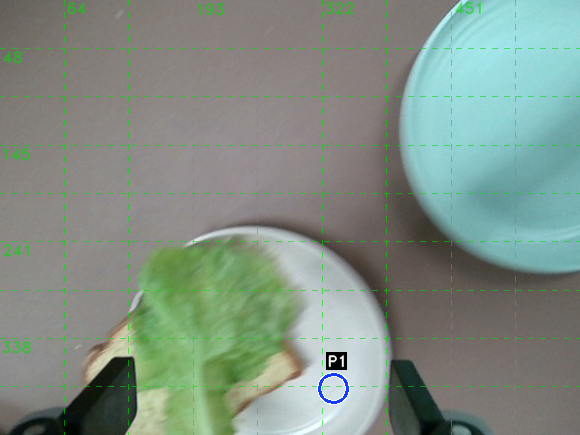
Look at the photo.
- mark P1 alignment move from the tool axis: Right: 0.041 m, down: 0.099 m
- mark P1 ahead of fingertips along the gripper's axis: 0.164 m
